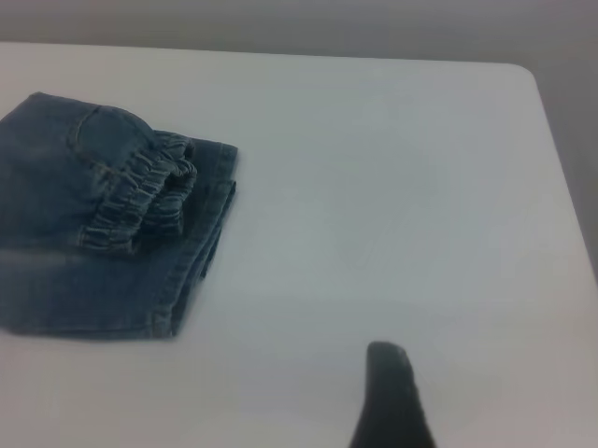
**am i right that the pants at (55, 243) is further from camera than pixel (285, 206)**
No.

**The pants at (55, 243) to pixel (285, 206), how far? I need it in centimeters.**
~21.7 cm.

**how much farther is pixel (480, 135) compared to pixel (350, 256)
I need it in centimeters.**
~11.1 cm.

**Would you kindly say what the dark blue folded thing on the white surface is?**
It looks like a folded denim garment, probably a pair of jeans.

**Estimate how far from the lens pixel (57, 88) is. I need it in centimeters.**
~69.0 cm.

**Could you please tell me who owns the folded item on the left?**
I'm sorry, but I can't tell who owns it from the photo.

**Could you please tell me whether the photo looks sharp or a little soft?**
The photo looks a little soft, without much fine detail.

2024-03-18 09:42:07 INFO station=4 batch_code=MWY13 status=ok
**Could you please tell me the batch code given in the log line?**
MWY13

